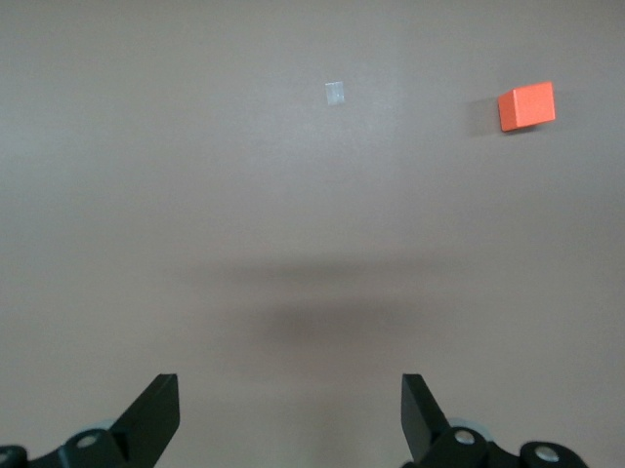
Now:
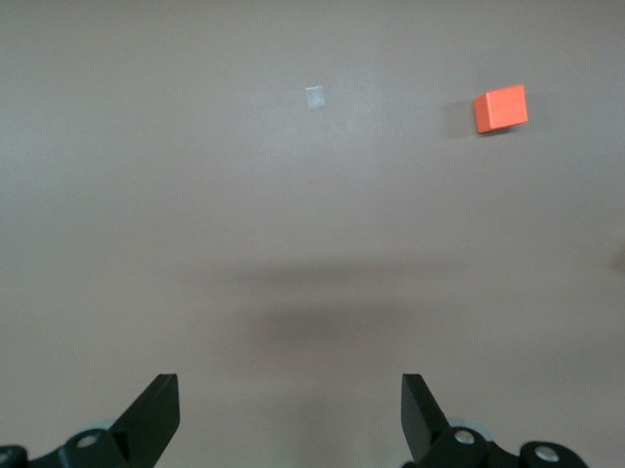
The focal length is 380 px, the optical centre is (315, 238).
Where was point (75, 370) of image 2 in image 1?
[85, 371]
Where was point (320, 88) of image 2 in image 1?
[340, 84]
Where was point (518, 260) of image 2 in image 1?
[541, 263]
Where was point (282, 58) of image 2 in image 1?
[301, 52]
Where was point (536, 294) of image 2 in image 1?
[559, 298]
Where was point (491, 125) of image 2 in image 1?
[517, 123]
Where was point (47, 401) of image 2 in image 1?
[56, 402]
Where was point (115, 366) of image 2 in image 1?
[126, 367]
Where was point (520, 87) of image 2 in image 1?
[549, 84]
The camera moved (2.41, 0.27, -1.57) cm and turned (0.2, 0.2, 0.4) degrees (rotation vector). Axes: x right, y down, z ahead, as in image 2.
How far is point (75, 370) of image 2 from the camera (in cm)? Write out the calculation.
Same point in image 1: (85, 371)
Lens distortion: small
Without the rotation = (85, 371) rotated by (-0.2, -0.2, -0.4) degrees = (84, 374)
Parallax in x = 84 - 75 = 9 px, too small to triangulate
Depth by eye: about 63.6 cm
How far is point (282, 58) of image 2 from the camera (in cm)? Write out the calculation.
Same point in image 1: (301, 52)
Lens distortion: small
Without the rotation = (301, 52) rotated by (-0.2, -0.2, -0.4) degrees = (298, 54)
Parallax in x = 298 - 282 = 16 px
Pixels from centre = 298 - 315 = -17 px
Depth = (focal length * move right - pixels from centre * move ahead) / parallax = (380 * 2.41 - (-17) * (-1.57)) / 16 = (915.8 - 26.69) / 16 = 889.11 / 16 = 55.6 cm
